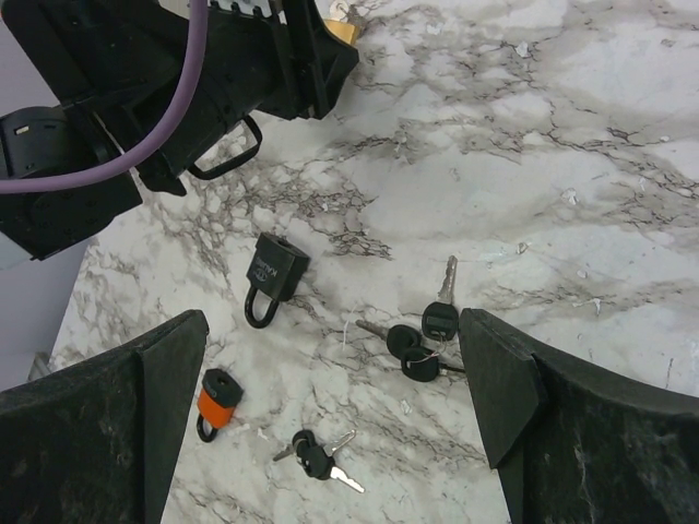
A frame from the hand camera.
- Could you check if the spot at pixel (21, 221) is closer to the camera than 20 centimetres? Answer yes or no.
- No
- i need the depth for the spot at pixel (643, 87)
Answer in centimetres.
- 26.7 centimetres
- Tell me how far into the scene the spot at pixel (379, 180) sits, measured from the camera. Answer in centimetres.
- 37.3 centimetres
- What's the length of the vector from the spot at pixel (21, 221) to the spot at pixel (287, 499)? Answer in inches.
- 11.7 inches
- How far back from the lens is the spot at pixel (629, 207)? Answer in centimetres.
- 26.1 centimetres
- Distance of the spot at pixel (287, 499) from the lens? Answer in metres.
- 0.374 metres
